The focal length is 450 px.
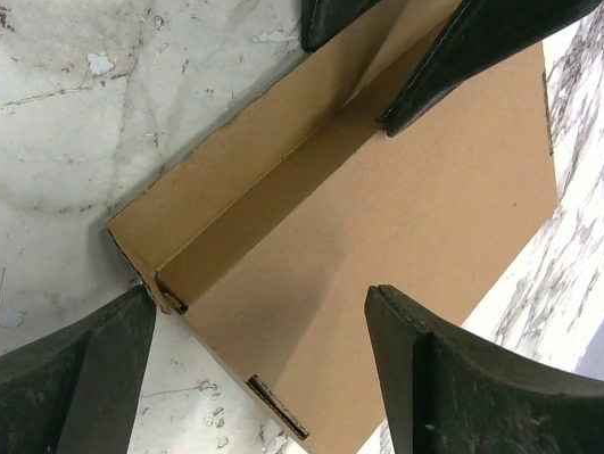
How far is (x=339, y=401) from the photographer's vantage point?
187 millimetres

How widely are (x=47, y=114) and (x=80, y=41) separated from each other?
2.3cm

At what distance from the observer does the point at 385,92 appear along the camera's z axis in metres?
0.18

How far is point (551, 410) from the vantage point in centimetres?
5.3

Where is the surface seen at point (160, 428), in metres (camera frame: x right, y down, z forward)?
(-0.058, 0.083, 0.180)

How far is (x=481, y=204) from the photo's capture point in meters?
0.22

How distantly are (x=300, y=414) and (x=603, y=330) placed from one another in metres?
0.49

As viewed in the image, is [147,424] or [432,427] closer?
[432,427]

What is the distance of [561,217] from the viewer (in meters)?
0.36

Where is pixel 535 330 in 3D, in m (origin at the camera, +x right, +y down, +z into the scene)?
(0.203, 0.090, 0.394)

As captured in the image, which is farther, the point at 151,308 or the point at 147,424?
the point at 147,424

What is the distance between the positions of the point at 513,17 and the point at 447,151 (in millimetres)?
82

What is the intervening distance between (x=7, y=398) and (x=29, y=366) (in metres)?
0.01

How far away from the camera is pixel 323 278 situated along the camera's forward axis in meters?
0.16

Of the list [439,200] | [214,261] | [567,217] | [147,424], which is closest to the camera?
[214,261]

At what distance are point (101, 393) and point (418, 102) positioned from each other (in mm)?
123

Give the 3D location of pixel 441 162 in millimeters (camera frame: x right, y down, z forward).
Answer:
(58, -27, 191)

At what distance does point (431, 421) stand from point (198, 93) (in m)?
0.12

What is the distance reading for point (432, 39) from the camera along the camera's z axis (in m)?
0.20

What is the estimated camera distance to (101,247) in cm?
14.5

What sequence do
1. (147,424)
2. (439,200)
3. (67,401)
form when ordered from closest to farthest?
1. (67,401)
2. (147,424)
3. (439,200)

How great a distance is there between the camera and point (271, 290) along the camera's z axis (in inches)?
5.90

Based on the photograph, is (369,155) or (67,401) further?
(369,155)
